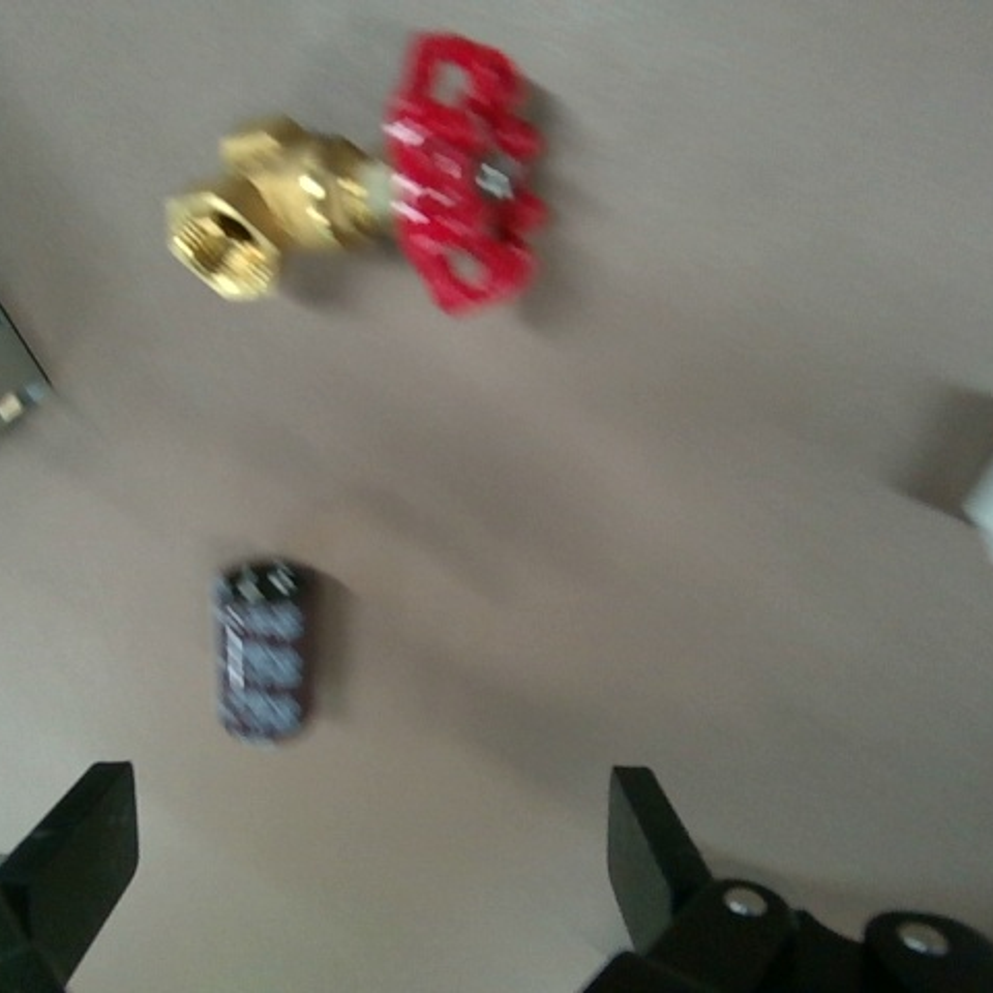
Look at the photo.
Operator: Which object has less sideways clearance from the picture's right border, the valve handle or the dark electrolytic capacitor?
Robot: the valve handle
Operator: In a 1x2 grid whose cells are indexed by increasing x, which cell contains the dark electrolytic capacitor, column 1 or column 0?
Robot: column 0
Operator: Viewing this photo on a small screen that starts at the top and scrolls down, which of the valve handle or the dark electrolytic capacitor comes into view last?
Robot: the dark electrolytic capacitor
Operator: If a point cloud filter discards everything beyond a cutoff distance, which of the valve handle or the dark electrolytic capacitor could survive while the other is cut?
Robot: the valve handle
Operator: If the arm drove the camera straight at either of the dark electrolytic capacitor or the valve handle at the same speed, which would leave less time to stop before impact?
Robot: the valve handle
